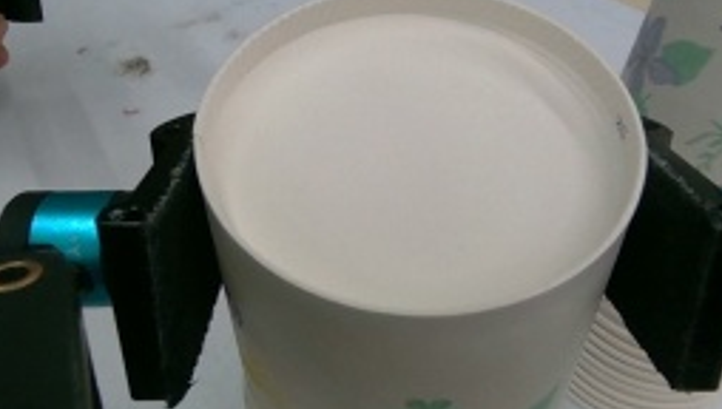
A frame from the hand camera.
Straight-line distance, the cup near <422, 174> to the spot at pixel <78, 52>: seventeen inches.
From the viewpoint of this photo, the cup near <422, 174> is three inches away.
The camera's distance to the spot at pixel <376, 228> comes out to three inches.
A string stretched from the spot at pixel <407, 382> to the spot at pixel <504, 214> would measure one inch.
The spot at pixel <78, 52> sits seventeen inches from the camera.
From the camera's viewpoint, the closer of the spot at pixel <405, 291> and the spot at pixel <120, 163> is the spot at pixel <405, 291>.
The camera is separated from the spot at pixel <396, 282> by three inches.
